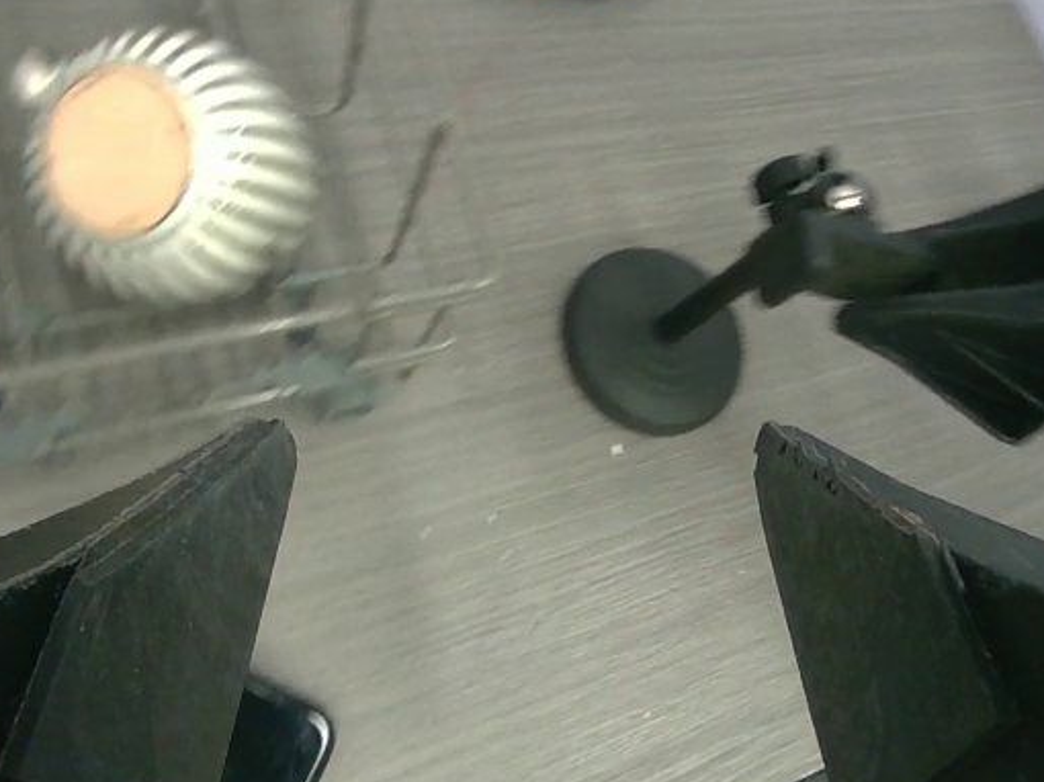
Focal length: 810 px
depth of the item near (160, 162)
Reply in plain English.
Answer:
From where the picture was taken, the item near (160, 162) is about 10.8 inches away.
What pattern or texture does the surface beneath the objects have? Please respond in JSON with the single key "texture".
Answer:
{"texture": "fine streaks resembling wood grain"}
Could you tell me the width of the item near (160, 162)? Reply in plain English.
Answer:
To fit around the item near (160, 162), the fingers should spread 4.1 inches.
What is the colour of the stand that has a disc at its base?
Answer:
Black
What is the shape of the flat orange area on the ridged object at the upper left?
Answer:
The flat orange area is round.
